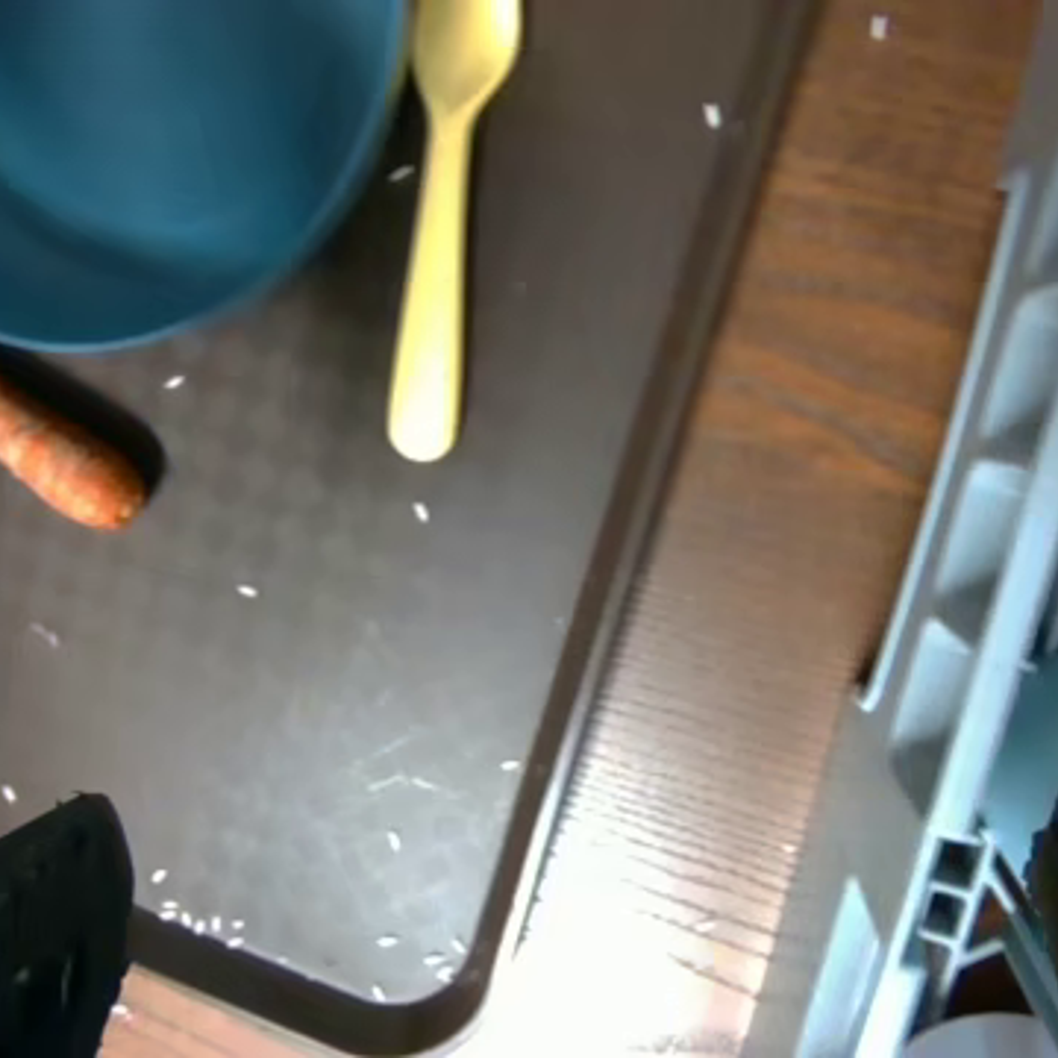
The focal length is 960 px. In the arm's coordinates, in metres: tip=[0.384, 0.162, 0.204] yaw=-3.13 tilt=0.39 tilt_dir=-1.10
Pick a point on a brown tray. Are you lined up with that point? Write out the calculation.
Brown tray: pixel (289, 665)
Going straight down, the gripper lands at: (687, 582)
Gap right in the image: about -0.135 m
Gap up in the image: about -0.033 m
Image right, in the arm's axes = (cos(yaw), sin(yaw)) = (cos(-3.13), sin(-3.13)) = (-1.000, -0.012)
Image up, in the arm's axes = (-sin(yaw), cos(yaw)) = (0.012, -1.000)
Move = gap right * image right + gap up * image up = -0.135 * (-1.000, -0.012) + (-0.033) * (0.012, -1.000) = (0.135, 0.035) m
Target = tip + move = (0.384, 0.162) + (0.135, 0.035) = (0.519, 0.197) m
Length of the move = sqrt(0.135^2 + 0.035^2) = 0.139 m
Lined up (within 0.02 m)? 0.139 >= 0.02, so no
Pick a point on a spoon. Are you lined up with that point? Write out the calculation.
Spoon: pixel (433, 371)
Going straight down, the gripper lands at: (687, 582)
Gap right in the image: about -0.079 m
Gap up in the image: about 0.066 m
Image right, in the arm's axes = (cos(yaw), sin(yaw)) = (cos(-3.13), sin(-3.13)) = (-1.000, -0.012)
Image up, in the arm's axes = (-sin(yaw), cos(yaw)) = (0.012, -1.000)
Move = gap right * image right + gap up * image up = -0.079 * (-1.000, -0.012) + 0.066 * (0.012, -1.000) = (0.080, -0.065) m
Target = tip + move = (0.384, 0.162) + (0.080, -0.065) = (0.464, 0.097) m
Length of the move = sqrt(0.080^2 + (-0.065)^2) = 0.103 m
Lined up (within 0.02 m)? 0.103 >= 0.02, so no
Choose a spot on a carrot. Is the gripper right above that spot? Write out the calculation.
Carrot: pixel (80, 474)
Going straight down, the gripper lands at: (687, 582)
Gap right in the image: about -0.195 m
Gap up in the image: about 0.033 m
Image right, in the arm's axes = (cos(yaw), sin(yaw)) = (cos(-3.13), sin(-3.13)) = (-1.000, -0.012)
Image up, in the arm's axes = (-sin(yaw), cos(yaw)) = (0.012, -1.000)
Move = gap right * image right + gap up * image up = -0.195 * (-1.000, -0.012) + 0.033 * (0.012, -1.000) = (0.195, -0.031) m
Target = tip + move = (0.384, 0.162) + (0.195, -0.031) = (0.579, 0.131) m
Length of the move = sqrt(0.195^2 + (-0.031)^2) = 0.197 m
Lined up (within 0.02 m)? 0.197 >= 0.02, so no
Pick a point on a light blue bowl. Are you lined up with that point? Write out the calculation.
Light blue bowl: pixel (92, 160)
Going straight down, the gripper lands at: (687, 582)
Gap right in the image: about -0.201 m
Gap up in the image: about 0.139 m
Image right, in the arm's axes = (cos(yaw), sin(yaw)) = (cos(-3.13), sin(-3.13)) = (-1.000, -0.012)
Image up, in the arm's axes = (-sin(yaw), cos(yaw)) = (0.012, -1.000)
Move = gap right * image right + gap up * image up = -0.201 * (-1.000, -0.012) + 0.139 * (0.012, -1.000) = (0.203, -0.137) m
Target = tip + move = (0.384, 0.162) + (0.203, -0.137) = (0.587, 0.025) m
Length of the move = sqrt(0.203^2 + (-0.137)^2) = 0.245 m
Lined up (within 0.02 m)? 0.245 >= 0.02, so no
